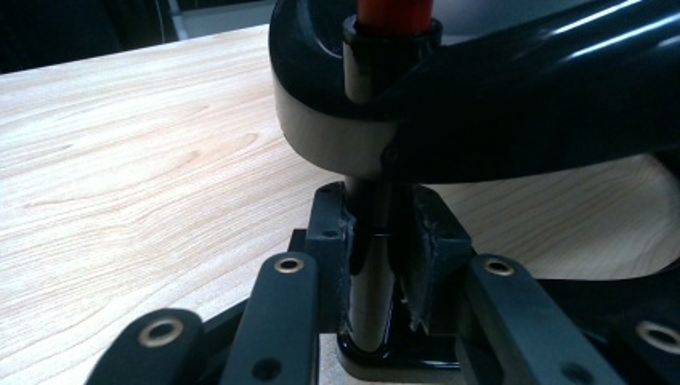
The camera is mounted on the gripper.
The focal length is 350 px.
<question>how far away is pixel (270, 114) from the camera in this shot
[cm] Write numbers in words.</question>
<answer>twenty-seven centimetres</answer>
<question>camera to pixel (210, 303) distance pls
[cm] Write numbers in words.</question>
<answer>fifteen centimetres</answer>
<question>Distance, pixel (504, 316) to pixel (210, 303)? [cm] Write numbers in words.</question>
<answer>thirteen centimetres</answer>
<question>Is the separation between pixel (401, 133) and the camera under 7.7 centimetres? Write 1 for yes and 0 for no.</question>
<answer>1</answer>
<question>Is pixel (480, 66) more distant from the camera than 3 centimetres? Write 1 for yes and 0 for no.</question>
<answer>1</answer>
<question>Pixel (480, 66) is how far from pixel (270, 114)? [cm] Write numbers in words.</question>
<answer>twenty-three centimetres</answer>
